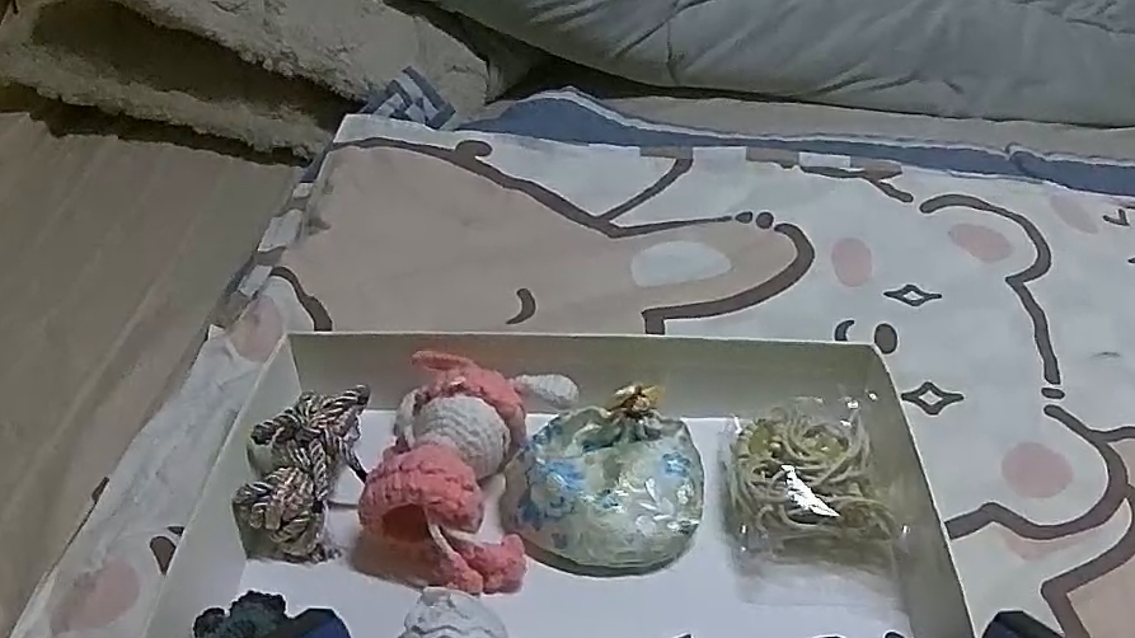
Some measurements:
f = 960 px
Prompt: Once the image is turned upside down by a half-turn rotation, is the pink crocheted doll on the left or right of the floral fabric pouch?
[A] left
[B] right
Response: B

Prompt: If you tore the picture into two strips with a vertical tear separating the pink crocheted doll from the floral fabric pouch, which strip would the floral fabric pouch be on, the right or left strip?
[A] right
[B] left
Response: A

